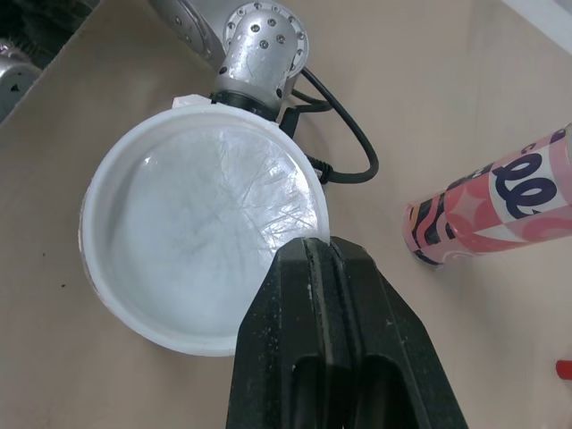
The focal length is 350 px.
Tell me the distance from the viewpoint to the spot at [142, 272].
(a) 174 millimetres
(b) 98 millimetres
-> b
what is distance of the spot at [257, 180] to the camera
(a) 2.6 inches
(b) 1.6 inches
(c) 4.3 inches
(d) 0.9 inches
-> c
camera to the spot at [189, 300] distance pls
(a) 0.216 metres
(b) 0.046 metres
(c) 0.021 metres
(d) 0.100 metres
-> d
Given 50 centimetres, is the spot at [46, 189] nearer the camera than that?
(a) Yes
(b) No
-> a
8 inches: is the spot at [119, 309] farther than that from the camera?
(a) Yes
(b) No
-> b
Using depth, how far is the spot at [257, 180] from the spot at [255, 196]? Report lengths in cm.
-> 0.5 centimetres
